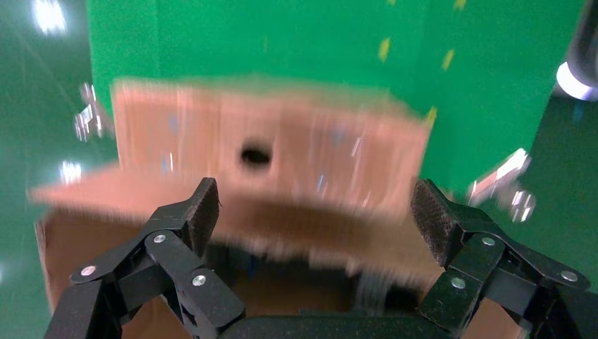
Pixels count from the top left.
1. how far between the surface at (518, 39) and the surface at (387, 90)
A. 0.16 metres B. 0.26 metres
A
2. Distance of the surface at (218, 84) from the lens?
A. 0.20 metres B. 0.10 metres C. 0.39 metres
C
3. Report the depth value at the surface at (469, 15).
A. 0.19 metres B. 0.36 metres
B
4. Under 0.18 metres from the camera, the surface at (262, 51)?
A. Yes B. No
B
5. What distance separates the surface at (529, 45) from the camera?
A. 0.36 metres B. 0.17 metres C. 0.08 metres D. 0.78 metres
A
